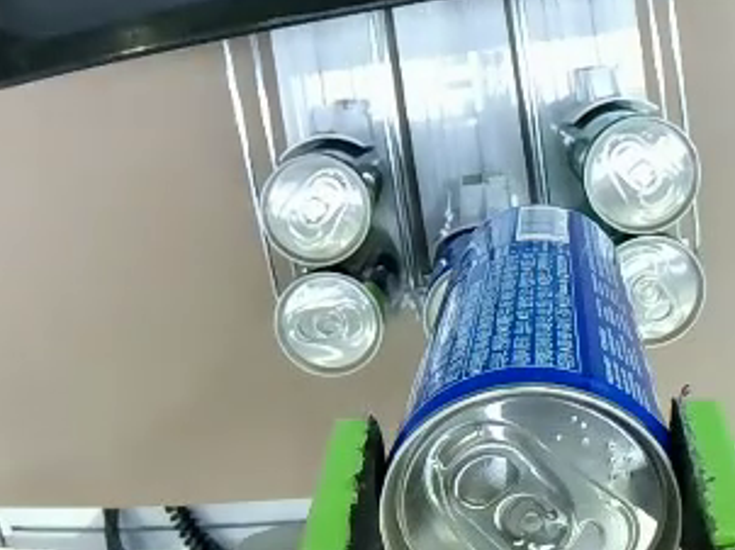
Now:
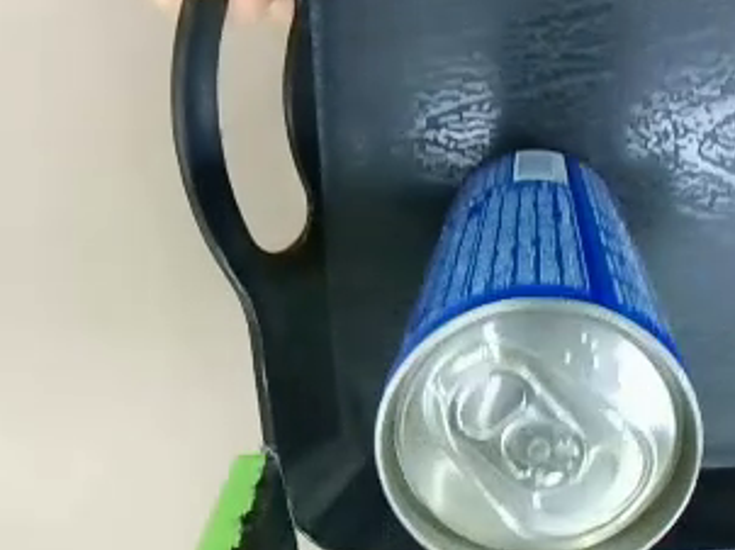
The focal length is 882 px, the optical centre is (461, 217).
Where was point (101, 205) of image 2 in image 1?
out of view
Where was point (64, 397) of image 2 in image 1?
out of view
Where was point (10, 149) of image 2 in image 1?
out of view
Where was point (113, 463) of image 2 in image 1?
out of view
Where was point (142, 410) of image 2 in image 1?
out of view
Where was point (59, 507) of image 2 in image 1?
out of view
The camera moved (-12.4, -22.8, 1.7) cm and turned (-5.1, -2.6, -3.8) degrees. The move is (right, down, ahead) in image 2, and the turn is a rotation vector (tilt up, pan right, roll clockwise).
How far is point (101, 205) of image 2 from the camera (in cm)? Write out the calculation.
In image 1: out of view, so can't triangulate
Depth ~ 48.1 cm
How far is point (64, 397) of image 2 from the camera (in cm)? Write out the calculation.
In image 1: out of view, so can't triangulate
Depth ~ 51.9 cm
